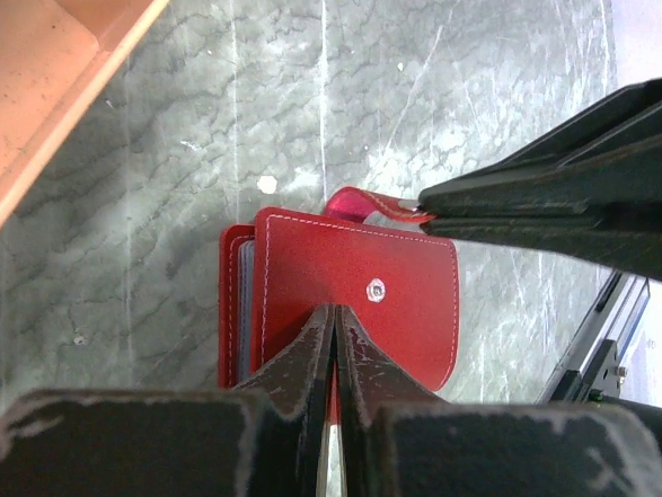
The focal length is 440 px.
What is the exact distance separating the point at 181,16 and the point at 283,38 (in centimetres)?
3.9

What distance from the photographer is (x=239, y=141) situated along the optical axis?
0.488 ft

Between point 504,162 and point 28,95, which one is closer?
point 28,95

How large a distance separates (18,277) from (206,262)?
1.96 inches

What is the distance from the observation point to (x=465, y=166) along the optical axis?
249 millimetres

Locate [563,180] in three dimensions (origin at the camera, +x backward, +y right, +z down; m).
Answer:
(-0.107, 0.057, -0.017)

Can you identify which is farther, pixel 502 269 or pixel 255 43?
pixel 502 269

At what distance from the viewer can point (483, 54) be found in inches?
10.31

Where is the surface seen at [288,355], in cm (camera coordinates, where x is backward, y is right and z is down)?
(-9.7, -0.9, 2.4)

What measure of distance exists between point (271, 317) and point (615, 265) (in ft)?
0.310

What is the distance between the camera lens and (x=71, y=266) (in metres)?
0.114

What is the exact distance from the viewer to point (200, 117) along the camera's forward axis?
139 millimetres

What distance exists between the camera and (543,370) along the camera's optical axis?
333mm

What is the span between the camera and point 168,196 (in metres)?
0.132

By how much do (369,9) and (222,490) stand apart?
20.4cm

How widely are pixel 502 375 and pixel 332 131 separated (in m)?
0.203

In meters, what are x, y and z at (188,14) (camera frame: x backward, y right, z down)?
(-0.136, -0.043, -0.072)

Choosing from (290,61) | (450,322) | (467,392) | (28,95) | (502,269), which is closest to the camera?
(28,95)

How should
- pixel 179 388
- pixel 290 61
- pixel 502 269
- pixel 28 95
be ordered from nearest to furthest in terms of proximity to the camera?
pixel 28 95 < pixel 179 388 < pixel 290 61 < pixel 502 269

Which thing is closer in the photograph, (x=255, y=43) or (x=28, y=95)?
(x=28, y=95)

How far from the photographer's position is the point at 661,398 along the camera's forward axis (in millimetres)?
628

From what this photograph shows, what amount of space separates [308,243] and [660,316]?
640 millimetres

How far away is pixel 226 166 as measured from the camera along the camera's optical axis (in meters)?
0.145
